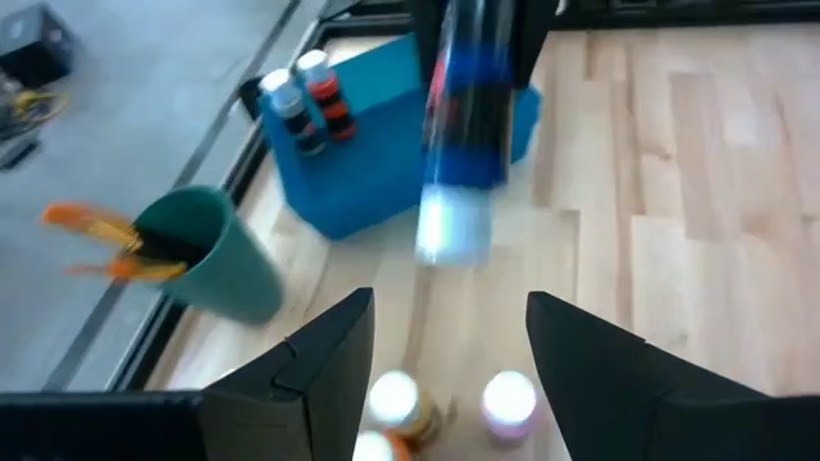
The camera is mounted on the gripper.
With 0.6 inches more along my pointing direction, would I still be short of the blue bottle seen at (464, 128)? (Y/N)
Y
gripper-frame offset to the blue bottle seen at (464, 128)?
0.2 inches to the right, 1.7 inches up and 1.4 inches forward
